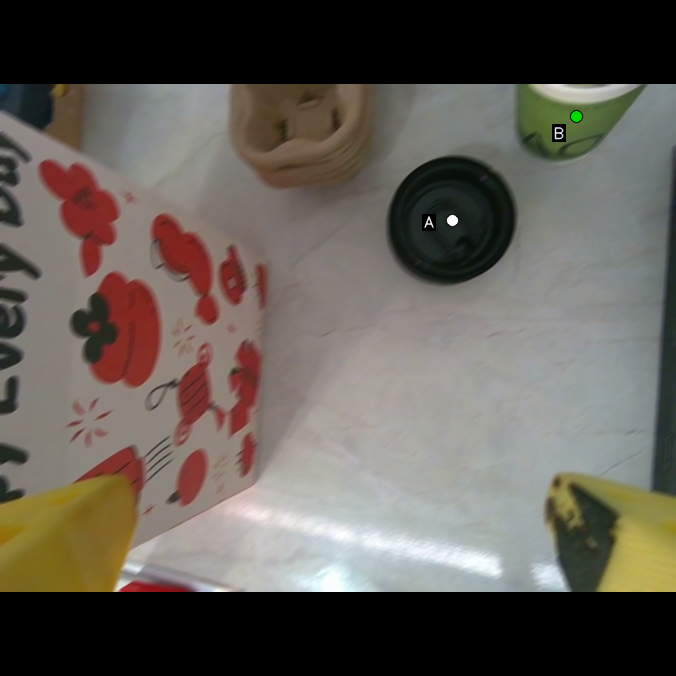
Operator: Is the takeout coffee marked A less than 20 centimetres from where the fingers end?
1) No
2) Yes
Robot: 1)
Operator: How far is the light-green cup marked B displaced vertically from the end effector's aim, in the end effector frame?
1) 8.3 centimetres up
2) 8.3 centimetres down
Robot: 1)
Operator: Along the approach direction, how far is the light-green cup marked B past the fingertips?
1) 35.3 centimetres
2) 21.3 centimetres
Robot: 2)
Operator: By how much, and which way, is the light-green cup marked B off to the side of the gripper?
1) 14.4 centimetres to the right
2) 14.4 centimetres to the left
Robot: 1)
